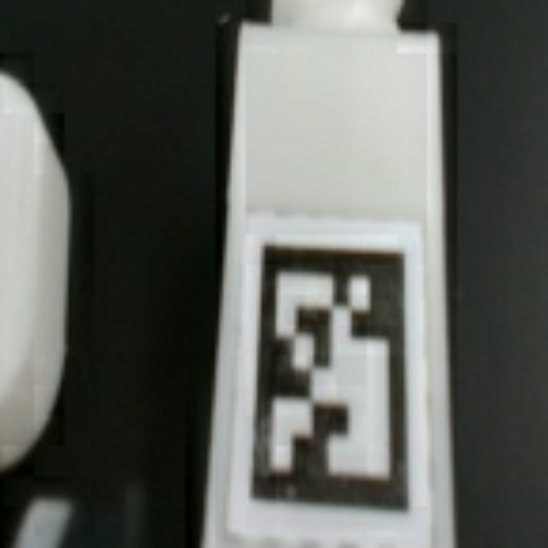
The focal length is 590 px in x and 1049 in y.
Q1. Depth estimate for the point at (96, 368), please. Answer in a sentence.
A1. I'd say 11.1 centimeters.

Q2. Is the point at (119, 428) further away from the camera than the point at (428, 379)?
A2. yes

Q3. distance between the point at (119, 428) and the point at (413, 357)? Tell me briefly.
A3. ~5.6 centimeters

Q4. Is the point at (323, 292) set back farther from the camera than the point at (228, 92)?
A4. no

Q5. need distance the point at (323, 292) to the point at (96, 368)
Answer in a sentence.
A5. That's roughly 5.1 centimeters.

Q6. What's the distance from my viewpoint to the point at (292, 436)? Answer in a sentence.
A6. I'd estimate 7.5 centimeters.

